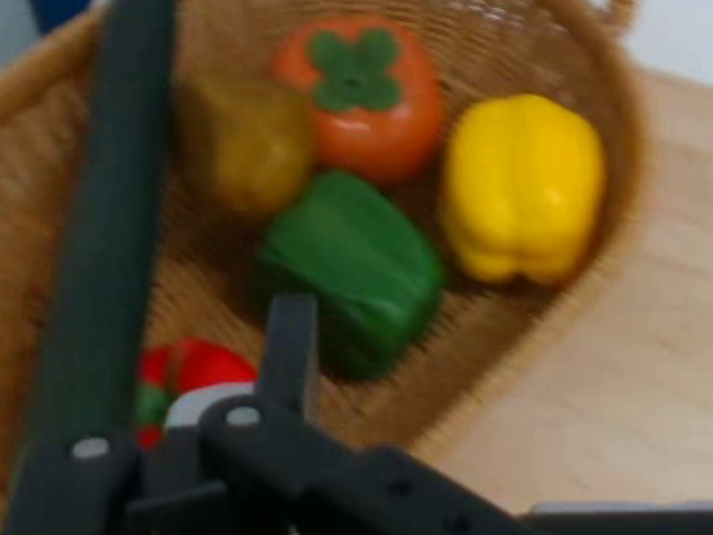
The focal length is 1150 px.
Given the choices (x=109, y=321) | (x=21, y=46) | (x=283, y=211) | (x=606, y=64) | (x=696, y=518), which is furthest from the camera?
(x=21, y=46)

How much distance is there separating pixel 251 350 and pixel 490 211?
13.1 centimetres

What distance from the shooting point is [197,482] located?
0.135 metres

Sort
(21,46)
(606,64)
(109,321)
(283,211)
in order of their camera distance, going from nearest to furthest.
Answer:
1. (109,321)
2. (283,211)
3. (606,64)
4. (21,46)

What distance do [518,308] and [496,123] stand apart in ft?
0.292

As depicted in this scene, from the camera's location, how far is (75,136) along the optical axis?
0.573 m

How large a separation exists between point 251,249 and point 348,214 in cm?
8.6

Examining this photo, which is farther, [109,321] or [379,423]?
[379,423]

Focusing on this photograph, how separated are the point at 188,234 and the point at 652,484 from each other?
0.249 meters

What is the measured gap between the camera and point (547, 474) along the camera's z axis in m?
0.521

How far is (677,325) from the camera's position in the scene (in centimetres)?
56.1

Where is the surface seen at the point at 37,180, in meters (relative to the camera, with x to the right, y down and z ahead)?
(-0.155, -0.043, 0.565)

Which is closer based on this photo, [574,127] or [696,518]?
[696,518]

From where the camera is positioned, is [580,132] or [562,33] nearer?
[580,132]

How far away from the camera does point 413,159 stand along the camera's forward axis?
0.552 meters

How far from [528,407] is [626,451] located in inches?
1.85

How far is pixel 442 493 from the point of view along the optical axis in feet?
0.375

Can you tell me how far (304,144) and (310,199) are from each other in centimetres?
2.8

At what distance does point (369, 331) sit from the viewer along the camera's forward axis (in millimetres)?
493

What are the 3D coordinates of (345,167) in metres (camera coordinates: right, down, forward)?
(-0.005, -0.047, 0.537)

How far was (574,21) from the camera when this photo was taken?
57.0 centimetres

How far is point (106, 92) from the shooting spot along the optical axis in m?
0.507

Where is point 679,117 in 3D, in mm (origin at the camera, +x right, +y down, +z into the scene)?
(177, -82, 627)
